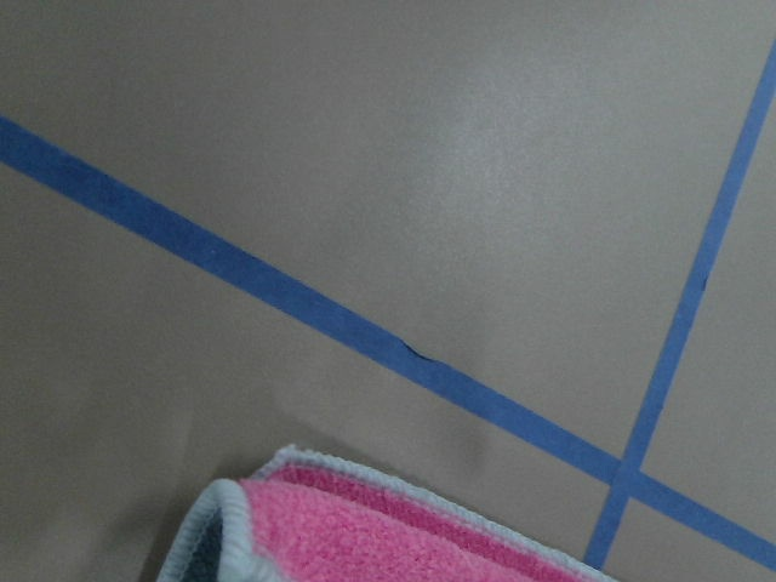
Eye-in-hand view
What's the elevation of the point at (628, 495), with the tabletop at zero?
0 mm.
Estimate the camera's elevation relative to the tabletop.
165 mm.
